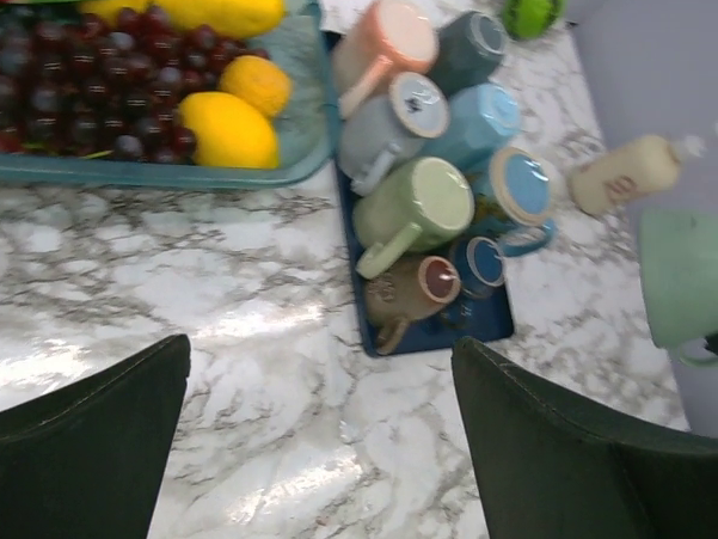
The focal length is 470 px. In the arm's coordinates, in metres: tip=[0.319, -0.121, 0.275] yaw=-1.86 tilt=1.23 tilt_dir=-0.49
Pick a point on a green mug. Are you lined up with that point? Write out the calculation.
Green mug: at (419, 208)
Going straight down, the gripper lands at: (168, 396)
Offset right in the image ≈ 0.180 m
Offset up in the image ≈ 0.162 m
Image right, in the arm's axes = (cos(yaw), sin(yaw)) = (cos(-1.86), sin(-1.86)) = (-0.285, -0.958)
Image up, in the arm's axes = (-sin(yaw), cos(yaw)) = (0.958, -0.285)
Move = offset right * image right + offset up * image up = 0.180 * (-0.285, -0.958) + 0.162 * (0.958, -0.285) = (0.104, -0.219) m
New position = tip + move = (0.319, -0.121) + (0.104, -0.219) = (0.423, -0.340) m
Length of the move = sqrt(0.104^2 + (-0.219)^2) = 0.242 m
Lined up (within 0.02 m)? 0.242 >= 0.02, so no
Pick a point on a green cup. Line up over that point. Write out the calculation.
Green cup: at (676, 239)
Going straight down, the gripper lands at: (168, 396)
Offset right in the image ≈ 0.240 m
Offset up in the image ≈ 0.084 m
Image right, in the arm's axes = (cos(yaw), sin(yaw)) = (cos(-1.86), sin(-1.86)) = (-0.285, -0.958)
Image up, in the arm's axes = (-sin(yaw), cos(yaw)) = (0.958, -0.285)
Move = offset right * image right + offset up * image up = 0.240 * (-0.285, -0.958) + 0.084 * (0.958, -0.285) = (0.012, -0.254) m
New position = tip + move = (0.319, -0.121) + (0.012, -0.254) = (0.331, -0.375) m
Length of the move = sqrt(0.012^2 + (-0.254)^2) = 0.254 m
Lined up to begin with (within 0.02 m)? 0.254 >= 0.02, so no
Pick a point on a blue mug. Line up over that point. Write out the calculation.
Blue mug: at (509, 184)
Going straight down, the gripper lands at: (168, 396)
Offset right in the image ≈ 0.270 m
Offset up in the image ≈ 0.198 m
Image right, in the arm's axes = (cos(yaw), sin(yaw)) = (cos(-1.86), sin(-1.86)) = (-0.285, -0.958)
Image up, in the arm's axes = (-sin(yaw), cos(yaw)) = (0.958, -0.285)
Move = offset right * image right + offset up * image up = 0.270 * (-0.285, -0.958) + 0.198 * (0.958, -0.285) = (0.113, -0.315) m
New position = tip + move = (0.319, -0.121) + (0.113, -0.315) = (0.432, -0.436) m
Length of the move = sqrt(0.113^2 + (-0.315)^2) = 0.335 m
Lined up to begin with (within 0.02 m)? 0.335 >= 0.02, so no
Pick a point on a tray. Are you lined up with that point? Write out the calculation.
Tray: at (294, 54)
Going straight down, the gripper lands at: (168, 396)
Offset right in the image ≈ 0.090 m
Offset up in the image ≈ 0.358 m
Image right, in the arm's axes = (cos(yaw), sin(yaw)) = (cos(-1.86), sin(-1.86)) = (-0.285, -0.958)
Image up, in the arm's axes = (-sin(yaw), cos(yaw)) = (0.958, -0.285)
Move = offset right * image right + offset up * image up = 0.090 * (-0.285, -0.958) + 0.358 * (0.958, -0.285) = (0.317, -0.188) m
New position = tip + move = (0.319, -0.121) + (0.317, -0.188) = (0.636, -0.309) m
Length of the move = sqrt(0.317^2 + (-0.188)^2) = 0.369 m
Lined up (within 0.02 m)? 0.369 >= 0.02, so no
